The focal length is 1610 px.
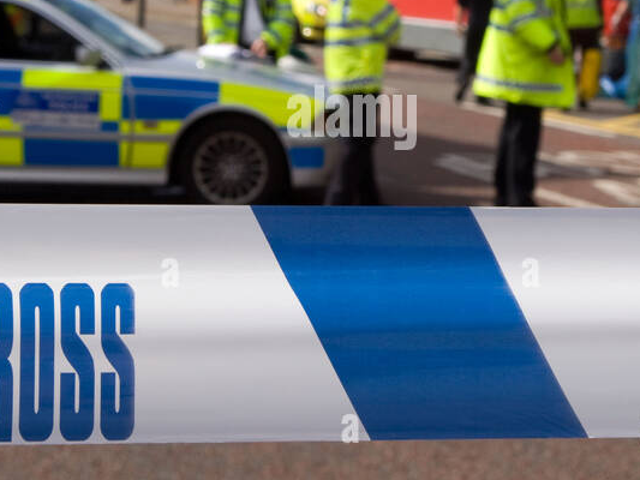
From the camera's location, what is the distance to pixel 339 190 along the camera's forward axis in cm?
968

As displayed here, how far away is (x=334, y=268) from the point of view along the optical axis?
7.80 ft

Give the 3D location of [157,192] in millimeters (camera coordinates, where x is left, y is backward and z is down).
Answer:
(1015, -10120, -298)

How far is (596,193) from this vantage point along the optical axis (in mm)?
11670

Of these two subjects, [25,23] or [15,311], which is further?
[25,23]

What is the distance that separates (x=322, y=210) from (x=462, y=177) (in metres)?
10.0

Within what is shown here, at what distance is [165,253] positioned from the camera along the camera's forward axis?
7.84ft

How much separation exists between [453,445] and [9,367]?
3.19 metres

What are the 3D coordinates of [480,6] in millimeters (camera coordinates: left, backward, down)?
(-1610, -16030, -2336)

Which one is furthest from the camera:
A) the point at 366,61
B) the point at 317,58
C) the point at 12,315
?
the point at 317,58

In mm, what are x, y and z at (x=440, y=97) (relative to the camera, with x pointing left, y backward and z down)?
(-1477, -19763, -1750)

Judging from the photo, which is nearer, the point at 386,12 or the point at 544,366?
the point at 544,366

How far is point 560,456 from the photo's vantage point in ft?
16.9

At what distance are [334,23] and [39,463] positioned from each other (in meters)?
5.16

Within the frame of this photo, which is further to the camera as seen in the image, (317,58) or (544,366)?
(317,58)

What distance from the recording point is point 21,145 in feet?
32.7

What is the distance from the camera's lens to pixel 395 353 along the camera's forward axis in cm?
236

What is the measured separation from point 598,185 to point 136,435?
33.1 ft

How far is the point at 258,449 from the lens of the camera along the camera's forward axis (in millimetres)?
5236

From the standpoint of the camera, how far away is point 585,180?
12391 mm

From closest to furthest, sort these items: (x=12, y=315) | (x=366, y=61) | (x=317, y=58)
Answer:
(x=12, y=315)
(x=366, y=61)
(x=317, y=58)

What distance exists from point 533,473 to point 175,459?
1.12 metres

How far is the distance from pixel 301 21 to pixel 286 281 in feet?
83.5
